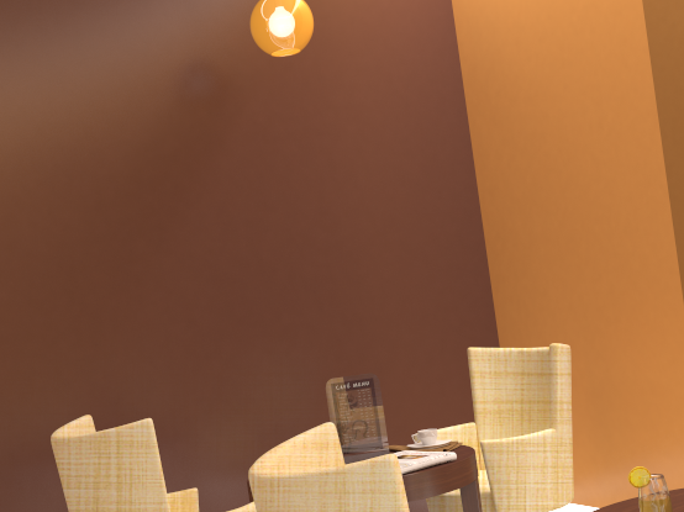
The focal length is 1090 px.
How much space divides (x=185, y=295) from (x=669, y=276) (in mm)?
2279

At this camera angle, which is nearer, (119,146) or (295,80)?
(119,146)

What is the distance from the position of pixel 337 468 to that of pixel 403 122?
4.39m

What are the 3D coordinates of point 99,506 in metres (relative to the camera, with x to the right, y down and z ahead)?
(-0.77, 0.80, 3.43)

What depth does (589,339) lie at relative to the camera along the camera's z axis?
17.8 feet

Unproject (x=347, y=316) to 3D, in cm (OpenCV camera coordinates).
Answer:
(3, 32, 580)

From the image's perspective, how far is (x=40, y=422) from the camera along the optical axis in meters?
4.94

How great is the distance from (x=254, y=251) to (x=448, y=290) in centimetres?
116

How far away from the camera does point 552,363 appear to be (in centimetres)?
443

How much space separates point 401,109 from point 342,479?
175 inches

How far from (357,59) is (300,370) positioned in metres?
1.71

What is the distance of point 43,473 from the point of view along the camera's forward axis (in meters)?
4.92

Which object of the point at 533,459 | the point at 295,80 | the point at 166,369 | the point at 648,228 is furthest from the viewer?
the point at 295,80

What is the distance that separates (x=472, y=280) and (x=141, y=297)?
191 cm

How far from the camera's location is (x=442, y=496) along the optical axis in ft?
14.7

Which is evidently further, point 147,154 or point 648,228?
point 147,154

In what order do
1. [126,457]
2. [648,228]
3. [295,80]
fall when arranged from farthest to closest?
1. [295,80]
2. [648,228]
3. [126,457]

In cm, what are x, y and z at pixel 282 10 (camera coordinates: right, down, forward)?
(-27, -111, 505)

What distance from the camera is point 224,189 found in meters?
5.56

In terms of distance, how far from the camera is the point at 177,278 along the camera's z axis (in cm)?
538

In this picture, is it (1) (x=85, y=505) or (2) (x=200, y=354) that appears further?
(2) (x=200, y=354)

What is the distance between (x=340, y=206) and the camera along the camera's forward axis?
19.2 feet

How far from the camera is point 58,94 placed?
5.19 m
